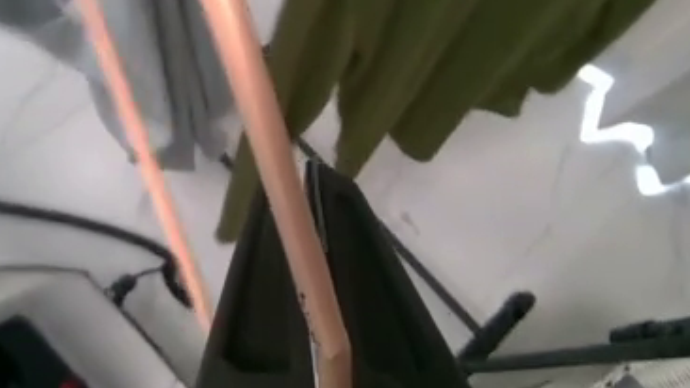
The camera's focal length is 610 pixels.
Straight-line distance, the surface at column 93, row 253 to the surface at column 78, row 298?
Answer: 251 mm
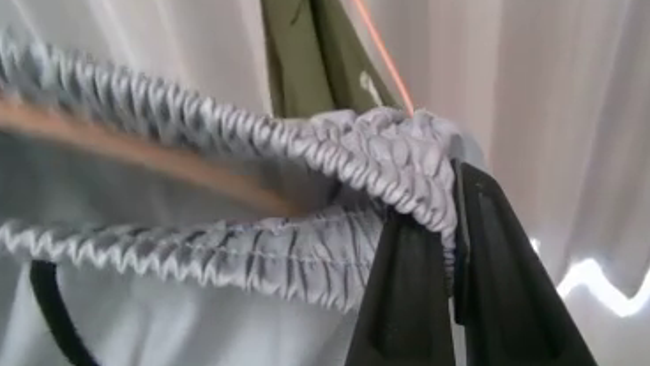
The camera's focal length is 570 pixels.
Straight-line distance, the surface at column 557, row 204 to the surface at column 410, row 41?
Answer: 496 mm
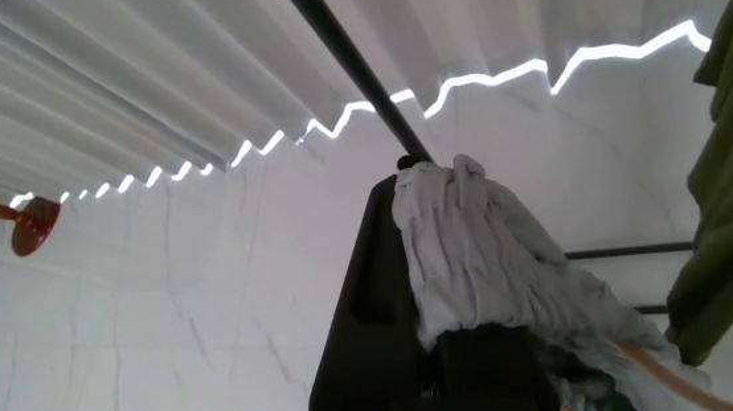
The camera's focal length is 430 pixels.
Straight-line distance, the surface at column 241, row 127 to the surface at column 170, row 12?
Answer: 543 mm
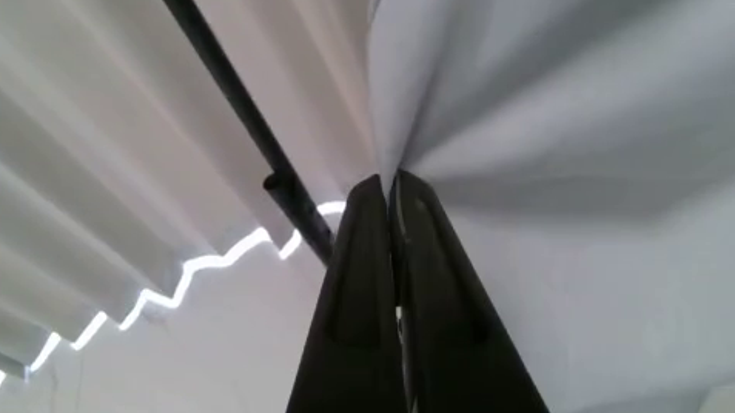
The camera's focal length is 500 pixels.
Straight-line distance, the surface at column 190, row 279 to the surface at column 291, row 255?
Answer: 344 mm
